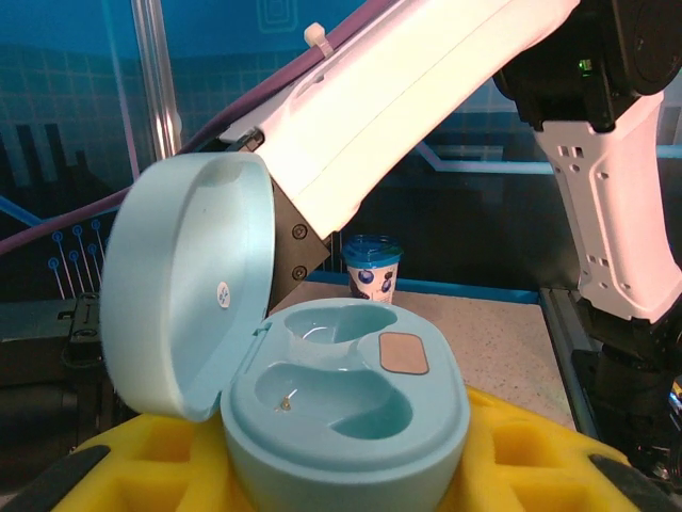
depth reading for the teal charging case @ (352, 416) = 6.6 centimetres.
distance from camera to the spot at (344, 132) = 17.2 centimetres.
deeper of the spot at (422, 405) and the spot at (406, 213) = The spot at (406, 213).
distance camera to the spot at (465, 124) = 67.5 centimetres.
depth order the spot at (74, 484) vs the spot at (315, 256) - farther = The spot at (315, 256).
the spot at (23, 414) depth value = 14.5 centimetres.
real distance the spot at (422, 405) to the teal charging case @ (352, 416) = 1.2 centimetres.
